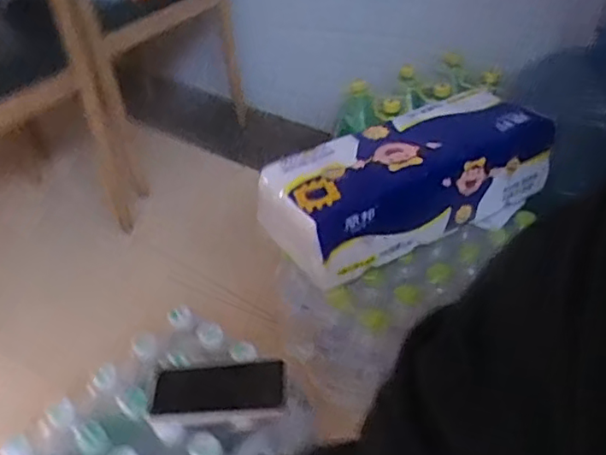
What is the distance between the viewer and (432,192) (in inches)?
33.66

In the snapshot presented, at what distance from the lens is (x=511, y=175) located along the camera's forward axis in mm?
916

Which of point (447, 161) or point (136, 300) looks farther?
point (136, 300)

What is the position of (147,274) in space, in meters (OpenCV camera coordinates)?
(-0.340, 0.102, 1.332)

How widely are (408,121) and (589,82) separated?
0.355 m

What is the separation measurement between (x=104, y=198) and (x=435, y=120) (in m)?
0.784

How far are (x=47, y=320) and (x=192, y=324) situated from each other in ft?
1.937

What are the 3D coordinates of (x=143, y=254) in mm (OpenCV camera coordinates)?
(-353, 60, 1349)

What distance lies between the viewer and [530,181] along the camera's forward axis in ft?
3.076

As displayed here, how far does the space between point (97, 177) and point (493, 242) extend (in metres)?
0.880

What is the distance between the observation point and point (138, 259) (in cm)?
134.5

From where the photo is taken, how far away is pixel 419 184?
0.840 meters

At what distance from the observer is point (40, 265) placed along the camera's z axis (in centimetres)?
131.6

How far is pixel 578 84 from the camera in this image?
1.045 metres

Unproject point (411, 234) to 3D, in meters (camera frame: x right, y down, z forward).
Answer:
(0.156, 0.010, 0.877)

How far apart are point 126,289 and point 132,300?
0.029 metres

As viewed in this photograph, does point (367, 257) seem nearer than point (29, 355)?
Yes

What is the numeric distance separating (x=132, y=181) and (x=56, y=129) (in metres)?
0.317

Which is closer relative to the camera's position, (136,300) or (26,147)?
(136,300)

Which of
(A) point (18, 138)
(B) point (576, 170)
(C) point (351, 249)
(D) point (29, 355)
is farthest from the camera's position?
(A) point (18, 138)

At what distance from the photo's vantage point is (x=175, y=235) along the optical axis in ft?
4.429

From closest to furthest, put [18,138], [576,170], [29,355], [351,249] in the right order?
[351,249] → [576,170] → [29,355] → [18,138]

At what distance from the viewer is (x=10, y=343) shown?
1.228 meters
